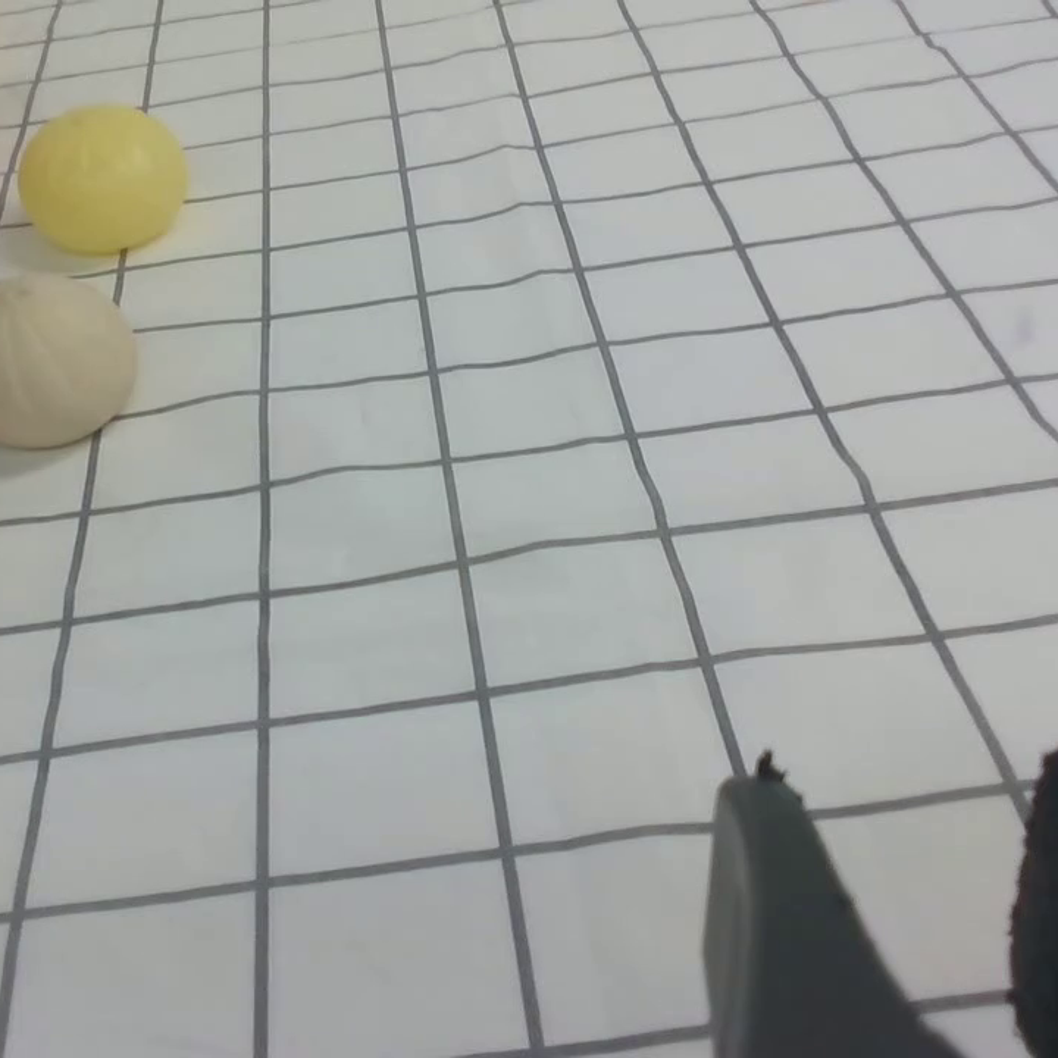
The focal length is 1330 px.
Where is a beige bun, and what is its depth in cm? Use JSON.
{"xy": [40, 360], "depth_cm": 35.1}
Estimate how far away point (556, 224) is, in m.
0.423
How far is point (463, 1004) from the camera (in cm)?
23.7
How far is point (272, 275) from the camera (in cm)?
42.4
